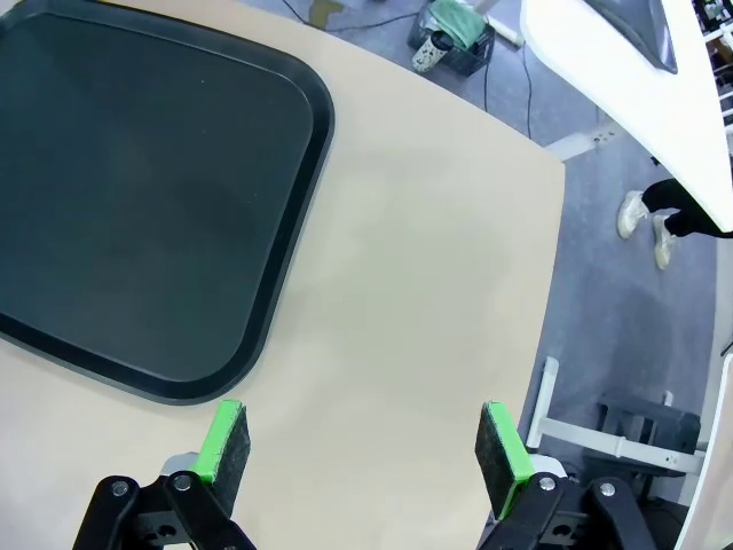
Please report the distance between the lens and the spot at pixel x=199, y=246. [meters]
Around 0.262 m.
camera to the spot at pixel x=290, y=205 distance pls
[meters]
That's 0.282 m.
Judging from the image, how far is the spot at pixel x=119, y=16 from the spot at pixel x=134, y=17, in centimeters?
It's about 1.5 cm.
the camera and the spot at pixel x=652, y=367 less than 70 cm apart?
no
